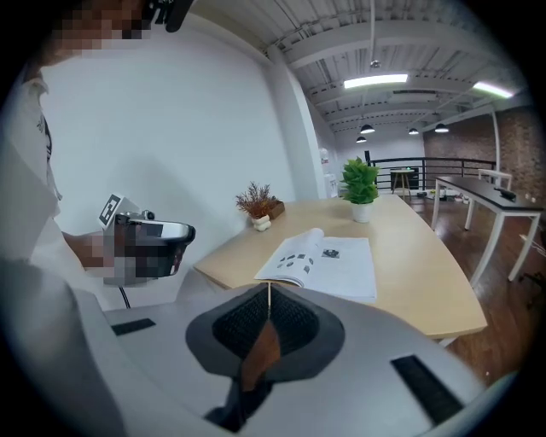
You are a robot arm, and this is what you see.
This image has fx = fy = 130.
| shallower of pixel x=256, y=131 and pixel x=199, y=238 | Pixel x=199, y=238. |
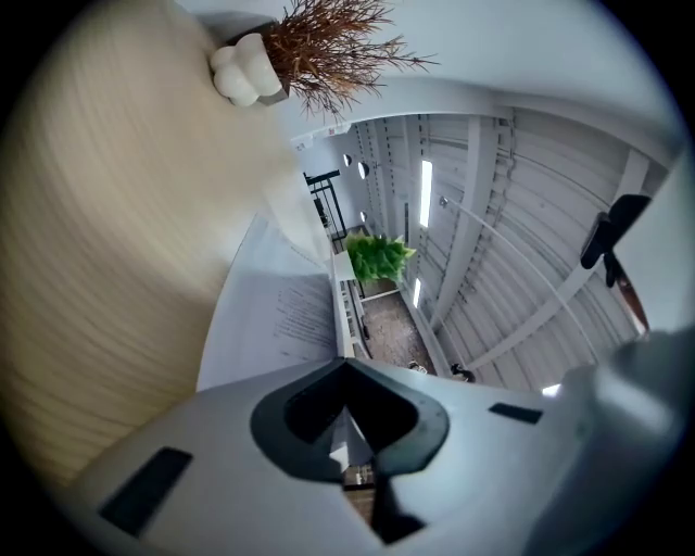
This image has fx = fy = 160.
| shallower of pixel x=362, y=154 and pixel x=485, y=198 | Pixel x=485, y=198. |
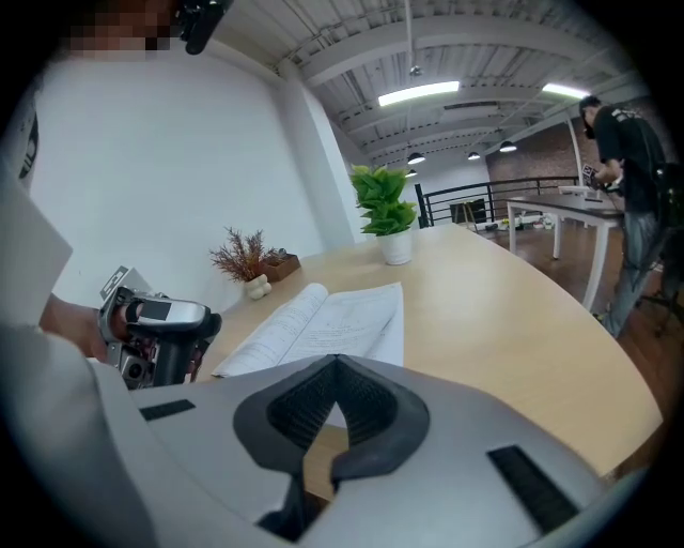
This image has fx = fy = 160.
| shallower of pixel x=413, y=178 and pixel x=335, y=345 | Pixel x=335, y=345. |
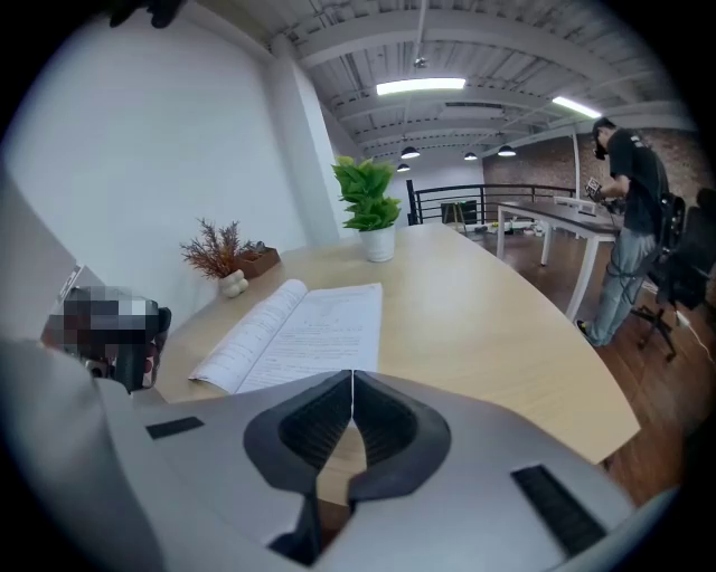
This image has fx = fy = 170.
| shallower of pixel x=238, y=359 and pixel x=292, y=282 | Pixel x=238, y=359. |
